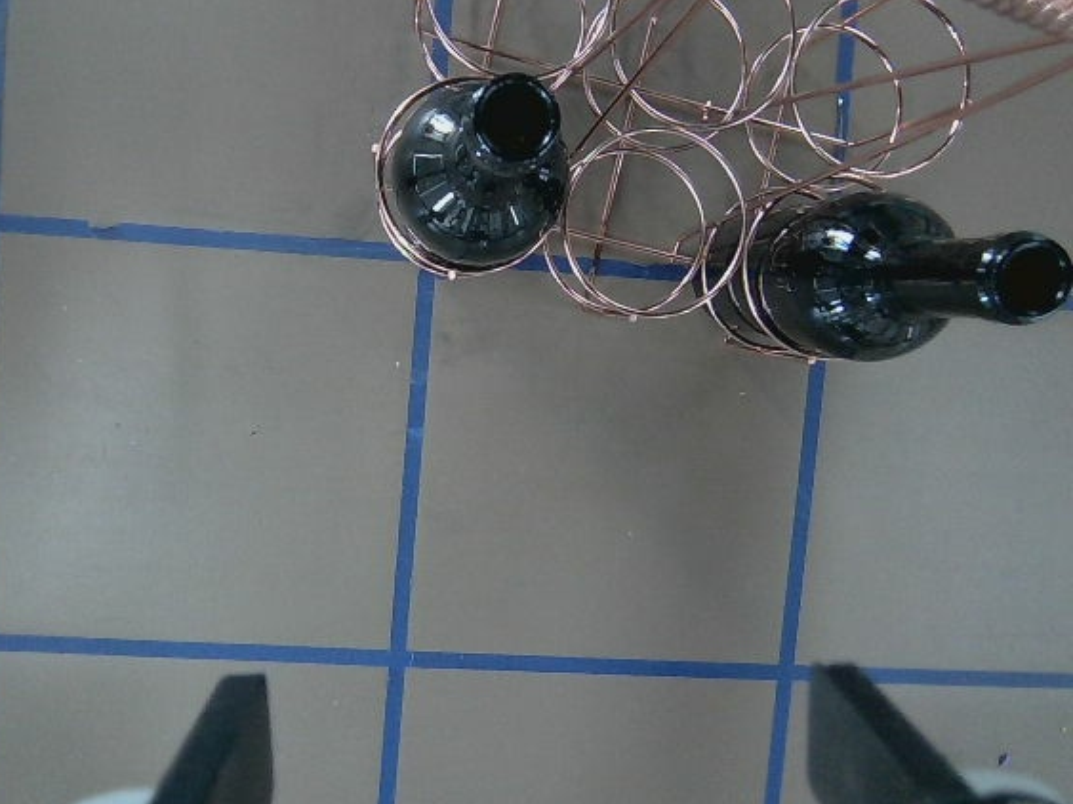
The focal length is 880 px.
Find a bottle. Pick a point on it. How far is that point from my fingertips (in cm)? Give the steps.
Where the fingertips would meet: pixel (534, 687), depth ≈ 16.0 cm
Bottle: pixel (858, 277), depth ≈ 34.8 cm
Forward = object depth - fingertip depth = 34.8 - 16.0 = 18.8 cm
Right of the fingertips ≈ 14.1 cm
Down from the fingertips ≈ -9.1 cm
Distance = √(forward² + right² + down²) = √(18.8² + 14.1² + (-9.1)²) = 25.2 cm
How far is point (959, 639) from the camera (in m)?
0.55
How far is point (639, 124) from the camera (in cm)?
51.4
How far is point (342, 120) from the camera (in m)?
0.50
